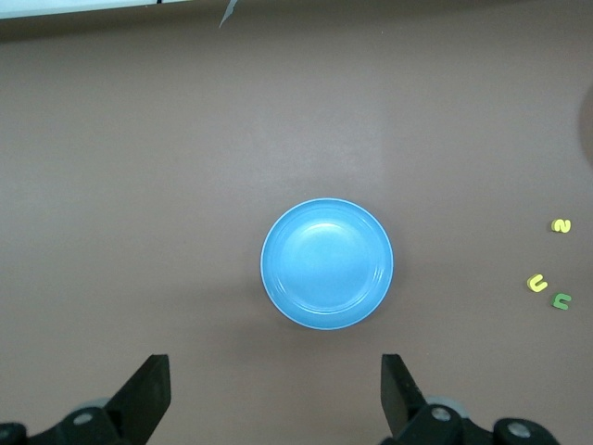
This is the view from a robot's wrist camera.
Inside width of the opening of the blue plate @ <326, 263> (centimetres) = 18.4
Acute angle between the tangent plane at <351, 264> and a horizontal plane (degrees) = 1
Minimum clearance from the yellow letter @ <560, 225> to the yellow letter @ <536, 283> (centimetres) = 7.0
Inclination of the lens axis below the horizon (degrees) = 88
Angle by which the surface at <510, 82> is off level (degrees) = 0
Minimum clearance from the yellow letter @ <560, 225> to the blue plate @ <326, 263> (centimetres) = 25.5
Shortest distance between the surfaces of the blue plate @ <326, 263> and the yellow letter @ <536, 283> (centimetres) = 21.7
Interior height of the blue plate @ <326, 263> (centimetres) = 1.8
